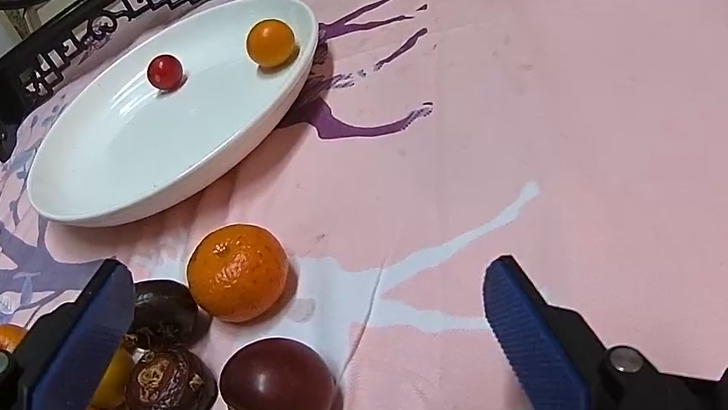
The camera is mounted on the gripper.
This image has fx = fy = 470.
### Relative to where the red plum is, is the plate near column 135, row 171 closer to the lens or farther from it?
farther

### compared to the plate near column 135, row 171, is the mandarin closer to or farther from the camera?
closer

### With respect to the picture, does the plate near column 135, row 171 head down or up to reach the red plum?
down

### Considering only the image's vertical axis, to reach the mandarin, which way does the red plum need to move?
up

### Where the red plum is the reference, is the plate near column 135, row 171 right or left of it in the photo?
left

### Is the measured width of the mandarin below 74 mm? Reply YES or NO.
YES

